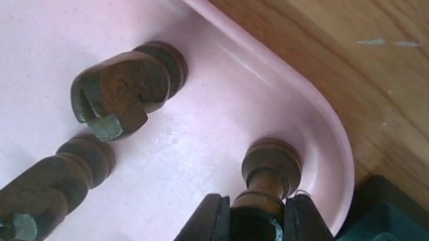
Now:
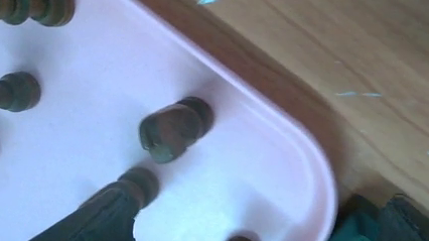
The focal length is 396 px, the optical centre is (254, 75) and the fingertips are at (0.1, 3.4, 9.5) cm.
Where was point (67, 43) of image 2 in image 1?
out of view
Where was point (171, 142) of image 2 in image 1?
[122, 110]
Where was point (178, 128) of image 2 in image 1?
[134, 88]
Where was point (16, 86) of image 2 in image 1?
out of view
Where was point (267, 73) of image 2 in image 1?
[263, 10]
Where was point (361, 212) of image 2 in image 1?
[386, 202]
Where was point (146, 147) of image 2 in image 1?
[83, 120]
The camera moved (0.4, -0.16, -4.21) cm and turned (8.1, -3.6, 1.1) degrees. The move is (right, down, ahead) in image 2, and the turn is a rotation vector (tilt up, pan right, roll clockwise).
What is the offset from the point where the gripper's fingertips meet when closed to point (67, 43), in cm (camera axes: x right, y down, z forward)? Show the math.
Same point in image 1: out of view, so can't triangulate
Estimated depth ≈ 16.5 cm
Right of the camera = (x − centre x) × depth / focal length = (67 − 254) × 16.5 / 396 = -7.8 cm
Down from the camera = (y − centre y) × depth / focal length = (43 − 75) × 16.5 / 396 = -1.3 cm
Offset = (right, down, depth) − fingertips = (-7.8, -1.3, 16.5) − (0.1, 3.4, 9.5) = (-7.9, -4.7, 7.0) cm
Between the fingers? no
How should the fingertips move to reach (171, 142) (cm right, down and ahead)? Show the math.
Same point in image 1: (122, 110)
Lens distortion: small
Without the rotation = (122, 110) rotated by (-8.1, 3.6, -1.1) degrees = (148, 169)
Disparity in y = 169 − 142 = 27 px
Pixels from centre = 169 − 75 = 94 px
Depth = (focal length × move down − pixels from centre × move ahead) / disparity = (396 × (-0.16) − 94 × (-4.21)) / 27 = (-63.36 − (-395.74)) / 27 = 332.38 / 27 = 12.3 cm
Right of the camera = (x − centre x) × depth / focal length = (171 − 254) × 12.3 / 396 = -2.6 cm
Down from the camera = (y − centre y) × depth / focal length = (142 − 75) × 12.3 / 396 = 2.1 cm
Offset = (right, down, depth) − fingertips = (-2.6, 2.1, 12.3) − (0.1, 3.4, 9.5) = (-2.7, -1.3, 2.8) cm
Between the fingers? no
